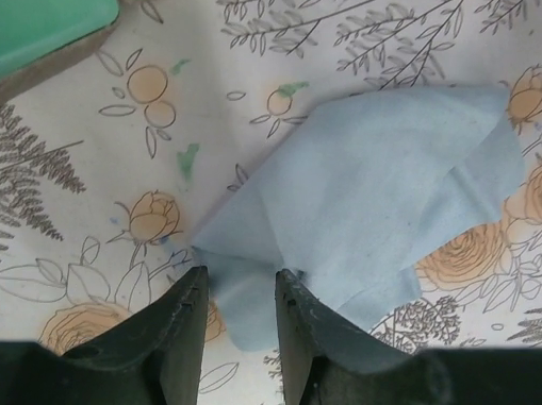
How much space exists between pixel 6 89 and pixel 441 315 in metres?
0.169

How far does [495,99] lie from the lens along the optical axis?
0.140 metres

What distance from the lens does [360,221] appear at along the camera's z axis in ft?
0.499

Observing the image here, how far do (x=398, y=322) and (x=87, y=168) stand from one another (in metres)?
0.132

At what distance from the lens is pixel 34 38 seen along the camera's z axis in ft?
0.321

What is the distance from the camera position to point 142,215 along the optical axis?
14.1 cm

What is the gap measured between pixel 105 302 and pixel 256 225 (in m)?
0.062

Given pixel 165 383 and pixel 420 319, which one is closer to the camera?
pixel 165 383

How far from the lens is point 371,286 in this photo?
0.530ft

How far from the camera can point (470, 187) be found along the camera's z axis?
0.516 feet

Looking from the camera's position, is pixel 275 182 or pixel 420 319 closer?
pixel 275 182

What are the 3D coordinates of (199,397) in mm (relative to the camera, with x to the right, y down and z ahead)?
(-29, 79, 162)

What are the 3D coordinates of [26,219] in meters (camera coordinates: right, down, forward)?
(-0.083, 0.006, 0.134)

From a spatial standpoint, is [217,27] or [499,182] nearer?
[217,27]

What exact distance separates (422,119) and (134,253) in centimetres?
10.7

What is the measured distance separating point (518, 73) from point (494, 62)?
0.010 metres

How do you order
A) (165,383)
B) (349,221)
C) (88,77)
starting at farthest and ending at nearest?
1. (349,221)
2. (88,77)
3. (165,383)

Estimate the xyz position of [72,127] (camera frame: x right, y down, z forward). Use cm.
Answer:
(-6.4, -2.4, 13.1)

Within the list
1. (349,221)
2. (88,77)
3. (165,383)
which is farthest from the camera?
(349,221)

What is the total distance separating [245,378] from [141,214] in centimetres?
7.9

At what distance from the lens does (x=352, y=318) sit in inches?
6.42

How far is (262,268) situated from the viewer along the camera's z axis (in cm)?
15.0

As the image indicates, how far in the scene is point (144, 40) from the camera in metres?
0.129
